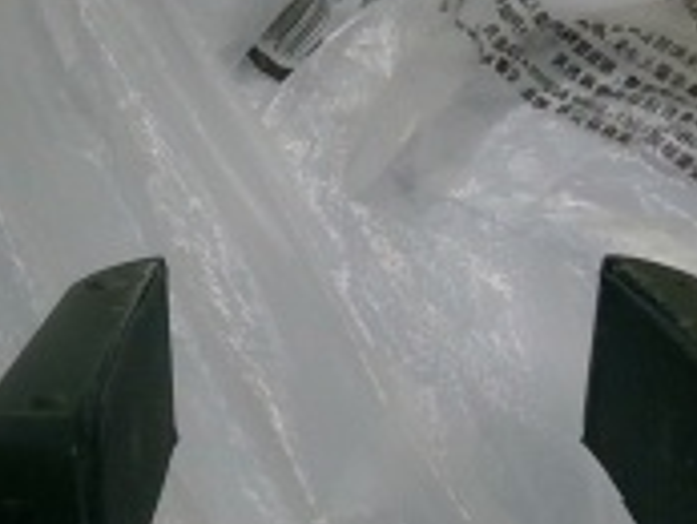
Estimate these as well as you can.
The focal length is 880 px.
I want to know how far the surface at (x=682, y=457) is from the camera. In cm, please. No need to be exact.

8

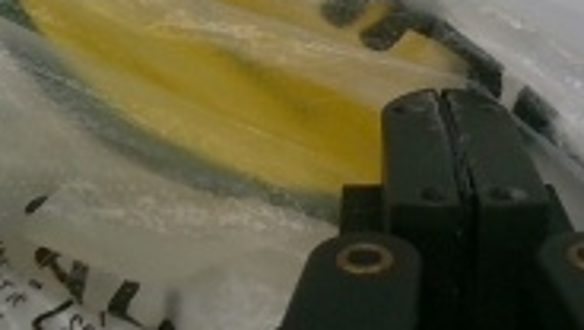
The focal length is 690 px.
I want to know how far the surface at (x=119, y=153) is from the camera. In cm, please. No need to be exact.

12

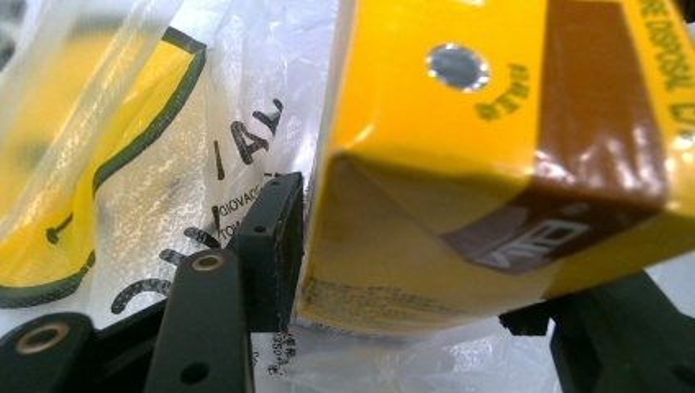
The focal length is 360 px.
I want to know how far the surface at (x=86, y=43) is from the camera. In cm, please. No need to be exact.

11

